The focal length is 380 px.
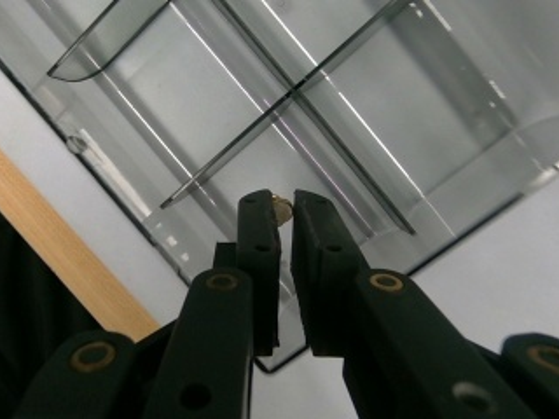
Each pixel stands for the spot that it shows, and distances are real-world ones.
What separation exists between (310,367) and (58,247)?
129 mm

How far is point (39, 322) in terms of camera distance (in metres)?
0.211

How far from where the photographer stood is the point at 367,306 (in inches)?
2.60

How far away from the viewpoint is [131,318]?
17.8cm

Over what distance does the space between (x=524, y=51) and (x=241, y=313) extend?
0.445 feet

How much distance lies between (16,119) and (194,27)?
82 mm

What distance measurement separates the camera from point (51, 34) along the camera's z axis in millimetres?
138

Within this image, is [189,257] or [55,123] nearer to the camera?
[55,123]

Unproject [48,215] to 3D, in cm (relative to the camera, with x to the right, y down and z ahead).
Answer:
(-10.9, 0.3, 17.1)

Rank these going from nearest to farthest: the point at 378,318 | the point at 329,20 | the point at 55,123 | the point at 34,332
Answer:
the point at 378,318 < the point at 55,123 < the point at 329,20 < the point at 34,332

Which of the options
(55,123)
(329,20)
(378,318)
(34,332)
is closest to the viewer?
(378,318)

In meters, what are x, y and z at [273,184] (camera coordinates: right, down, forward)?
(-0.003, -0.010, 0.147)

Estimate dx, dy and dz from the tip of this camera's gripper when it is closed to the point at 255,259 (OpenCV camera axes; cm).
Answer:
(-0.5, 0.4, -3.6)

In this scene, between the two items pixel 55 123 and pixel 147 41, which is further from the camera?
pixel 147 41

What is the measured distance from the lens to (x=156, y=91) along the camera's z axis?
14.1 centimetres

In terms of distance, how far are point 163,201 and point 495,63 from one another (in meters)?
0.130

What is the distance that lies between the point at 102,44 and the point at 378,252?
0.128m

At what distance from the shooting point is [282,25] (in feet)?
0.445

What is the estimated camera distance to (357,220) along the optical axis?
14.8 centimetres

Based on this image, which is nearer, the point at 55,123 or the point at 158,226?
the point at 55,123

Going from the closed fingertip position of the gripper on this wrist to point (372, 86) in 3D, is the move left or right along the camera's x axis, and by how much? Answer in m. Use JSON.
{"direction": "right", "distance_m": 0.033}

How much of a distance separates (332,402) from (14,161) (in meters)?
0.168

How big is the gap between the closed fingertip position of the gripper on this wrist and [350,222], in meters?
0.044

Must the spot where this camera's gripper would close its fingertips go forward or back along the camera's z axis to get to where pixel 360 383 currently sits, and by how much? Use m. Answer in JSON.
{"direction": "back", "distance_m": 0.042}

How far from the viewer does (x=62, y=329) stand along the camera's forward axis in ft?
0.688

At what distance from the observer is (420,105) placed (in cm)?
14.0

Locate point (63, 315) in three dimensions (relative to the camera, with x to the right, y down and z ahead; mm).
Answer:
(-123, 60, 207)
